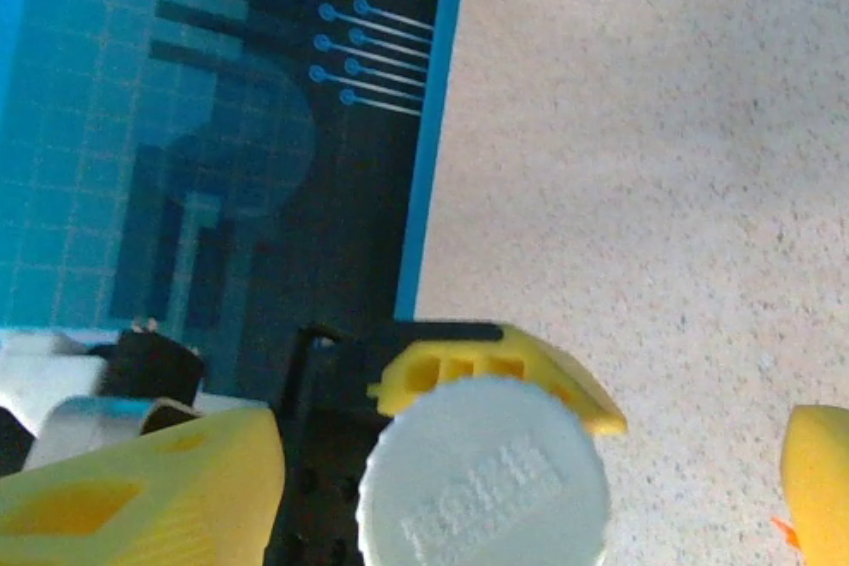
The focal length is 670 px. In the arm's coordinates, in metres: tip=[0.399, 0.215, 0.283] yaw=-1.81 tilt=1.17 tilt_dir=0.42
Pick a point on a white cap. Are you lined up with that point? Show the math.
White cap: pixel (486, 489)
Where the gripper would land if lowered vertically: right of the image
Error right in the image ≈ -0.030 m
Error up in the image ≈ -0.008 m
Image right, in the arm's axes = (cos(yaw), sin(yaw)) = (cos(-1.81), sin(-1.81)) = (-0.237, -0.972)
Image up, in the arm's axes = (-sin(yaw), cos(yaw)) = (0.972, -0.237)
Move = error right × image right + error up × image up = -0.030 × (-0.237, -0.972) + (-0.008) × (0.972, -0.237) = (-0.001, 0.031) m
Goal = tip + move = (0.399, 0.215) + (-0.001, 0.031) = (0.398, 0.246) m
Length of the move = √((-0.001)² + 0.031²) = 0.031 m
Lined up (within 0.02 m)? 0.031 ≥ 0.02, so no
